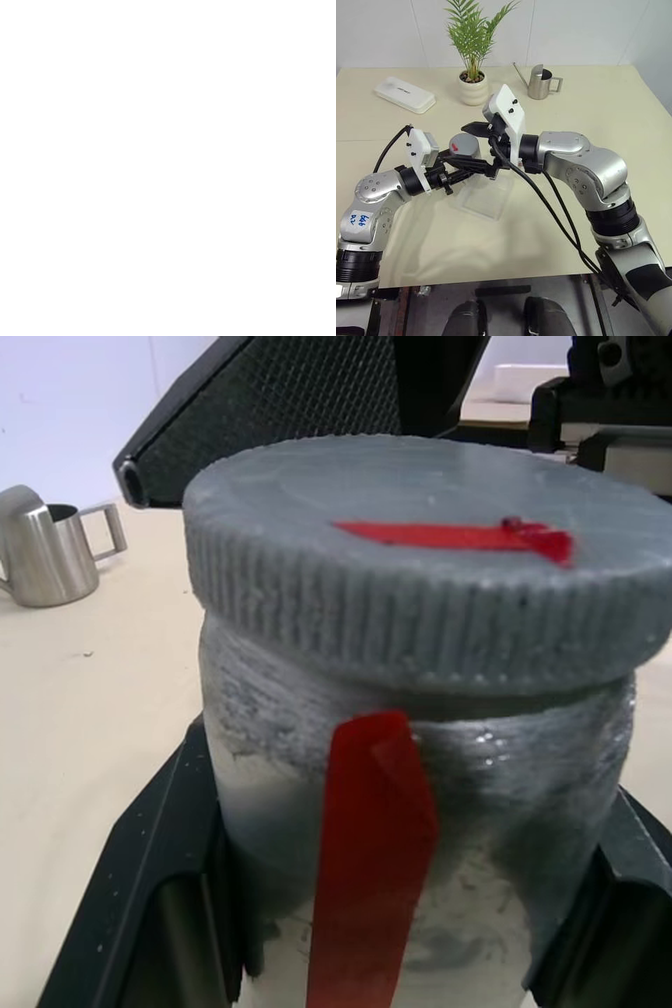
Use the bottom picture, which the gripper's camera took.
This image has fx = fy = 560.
- Need depth of the spot at (357, 434) from the camera. Use millimetres. No need to be exact. Say it as you would aloud.
- Eighty millimetres
- The spot at (601, 453) or the jar near (512, 796): which one is farther away from the camera?
- The spot at (601, 453)
- What's the camera's distance to the spot at (512, 945)? Use millimetres. No need to be exact. Say it as you would aloud.
- Sixty-one millimetres
- Give the depth of the spot at (219, 387) relative to the camera. Use millimetres. No need to be exact. Say it as you would aloud.
- Seventy-six millimetres
- Who's closer to the camera, the spot at (70, 522) or the spot at (626, 801)?
- The spot at (626, 801)
- How far is the jar near (512, 796) to the spot at (626, 801)? Use millimetres. No need to be exact. Say it as you would aloud.
- Twenty-four millimetres
